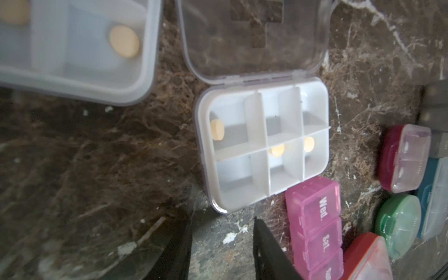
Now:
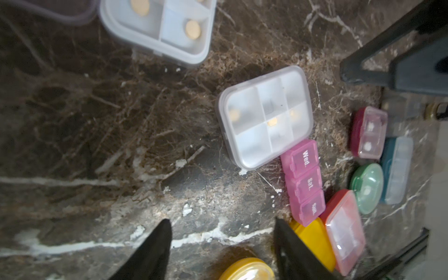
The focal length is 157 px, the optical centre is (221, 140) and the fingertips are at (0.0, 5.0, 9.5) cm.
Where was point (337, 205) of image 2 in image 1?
[362, 260]
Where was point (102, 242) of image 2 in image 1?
out of view
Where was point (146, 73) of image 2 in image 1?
[47, 122]
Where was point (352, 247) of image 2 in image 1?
out of view
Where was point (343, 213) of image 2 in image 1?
[370, 269]
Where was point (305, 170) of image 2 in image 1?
[320, 225]
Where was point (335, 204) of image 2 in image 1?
[358, 256]
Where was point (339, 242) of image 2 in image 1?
out of view
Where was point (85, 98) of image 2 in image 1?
out of view
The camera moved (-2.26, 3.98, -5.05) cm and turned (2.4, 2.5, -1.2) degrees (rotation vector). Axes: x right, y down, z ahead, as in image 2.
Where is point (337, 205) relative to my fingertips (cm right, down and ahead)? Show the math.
In image 1: (362, 260)
Lens distortion: small
Without the rotation = (362, 260) rotated by (-2.4, -2.5, 1.2) degrees = (352, 269)
Parallax in y = 269 - 205 = 64 px
Pixels from centre = 269 - 140 = 129 px
Depth = (focal length * move down - pixels from centre * move ahead) / parallax = (157 * 3.98 - 129 * (-5.05)) / 64 = (624.86 - (-651.45)) / 64 = 1276.31 / 64 = 19.9 cm
Right of the camera ≈ 14.7 cm
Down from the camera ≈ 7.8 cm
From the fingertips = (right, down, depth) - fingertips = (14.7, 7.8, 19.9) - (0.0, 5.0, 9.5) = (14.7, 2.8, 10.4) cm
Would the fingertips close on that exact spot? no
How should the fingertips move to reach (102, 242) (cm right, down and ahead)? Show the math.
In image 1: out of view, so can't triangulate
Depth ≈ 11.3 cm
Right of the camera ≈ -8.6 cm
Down from the camera ≈ 6.9 cm
From the fingertips = (right, down, depth) - fingertips = (-8.6, 6.9, 11.3) - (0.0, 5.0, 9.5) = (-8.6, 1.9, 1.8) cm
Would the fingertips close on that exact spot? no
